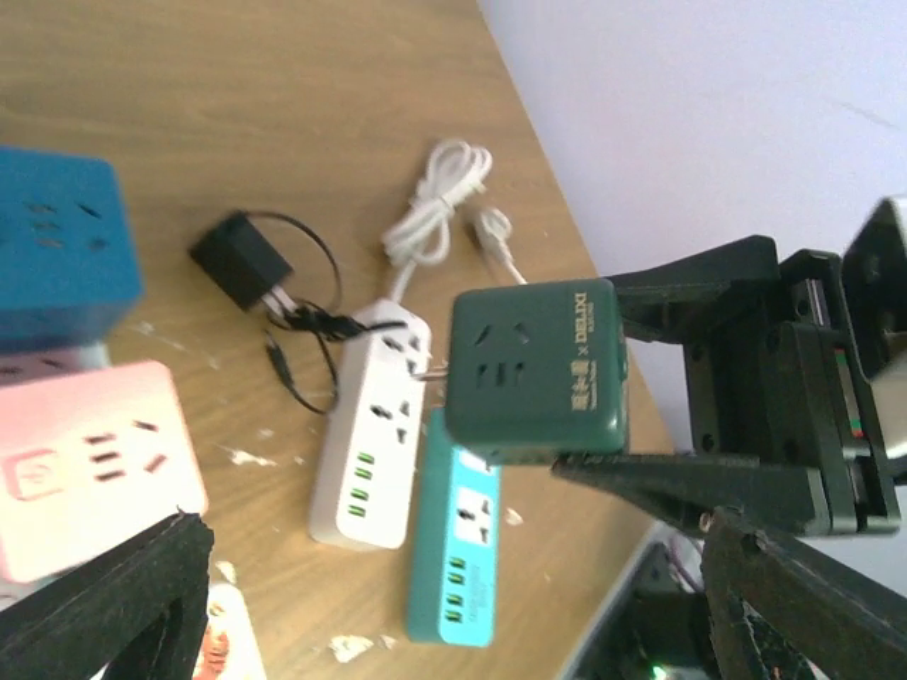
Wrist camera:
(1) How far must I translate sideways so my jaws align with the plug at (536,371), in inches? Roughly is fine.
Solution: 1 in right.
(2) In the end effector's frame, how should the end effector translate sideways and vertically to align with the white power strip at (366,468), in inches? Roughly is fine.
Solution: Shift 2 in left and 5 in down.
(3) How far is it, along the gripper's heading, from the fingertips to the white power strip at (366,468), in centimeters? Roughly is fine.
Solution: Around 19 cm forward.
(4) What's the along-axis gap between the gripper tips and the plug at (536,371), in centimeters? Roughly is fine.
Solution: 9 cm along the approach axis.
